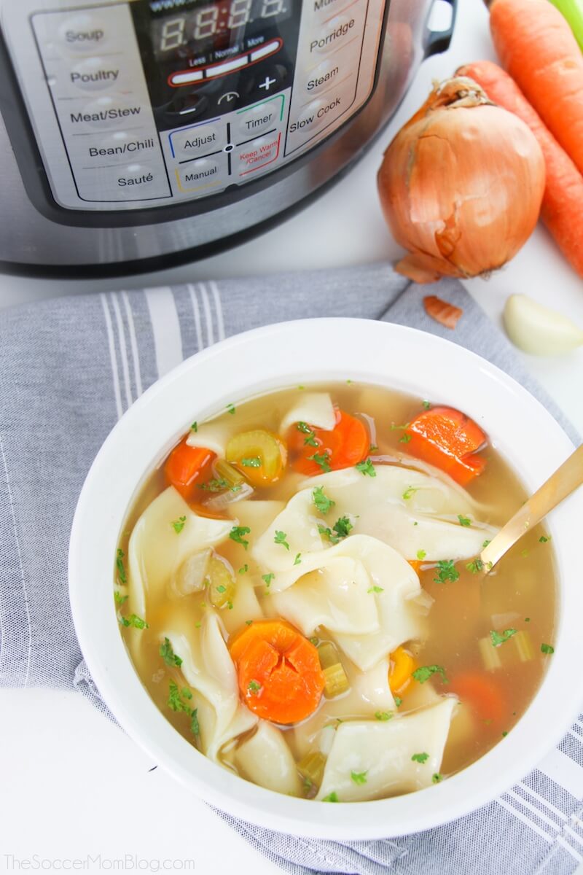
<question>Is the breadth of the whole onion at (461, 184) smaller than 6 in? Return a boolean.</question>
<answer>true</answer>
